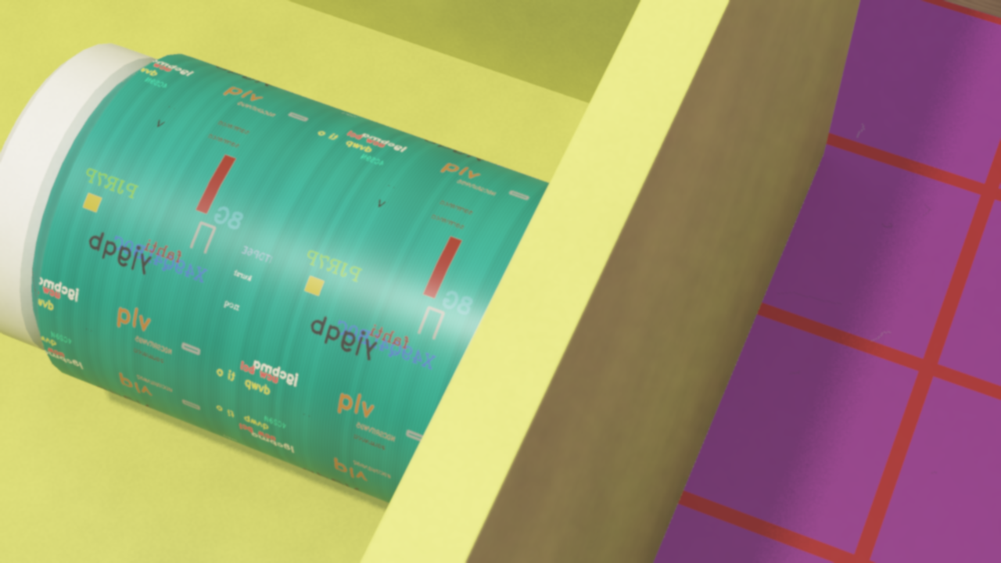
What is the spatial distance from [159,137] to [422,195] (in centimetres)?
6.1

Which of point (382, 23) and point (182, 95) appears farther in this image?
point (382, 23)

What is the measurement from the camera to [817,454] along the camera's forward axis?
18.58 inches

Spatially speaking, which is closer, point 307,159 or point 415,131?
point 307,159

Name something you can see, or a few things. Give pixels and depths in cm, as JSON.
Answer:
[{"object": "jar", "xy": [250, 257], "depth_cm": 40.8}]

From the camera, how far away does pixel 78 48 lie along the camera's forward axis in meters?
0.536

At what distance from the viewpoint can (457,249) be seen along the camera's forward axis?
40.4cm

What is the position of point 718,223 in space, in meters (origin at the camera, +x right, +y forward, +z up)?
(0.040, 0.345, 0.011)

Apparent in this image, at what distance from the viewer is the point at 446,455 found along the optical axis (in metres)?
0.231

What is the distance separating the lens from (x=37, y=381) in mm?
482

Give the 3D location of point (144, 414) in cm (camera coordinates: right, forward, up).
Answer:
(-9.0, 47.7, -3.3)

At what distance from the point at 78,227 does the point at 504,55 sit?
149mm

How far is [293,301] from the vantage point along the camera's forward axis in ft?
1.331

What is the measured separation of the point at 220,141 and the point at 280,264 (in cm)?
3.4

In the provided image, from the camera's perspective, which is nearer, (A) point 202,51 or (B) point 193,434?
(B) point 193,434

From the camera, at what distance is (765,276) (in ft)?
1.572

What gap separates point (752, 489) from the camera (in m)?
0.468
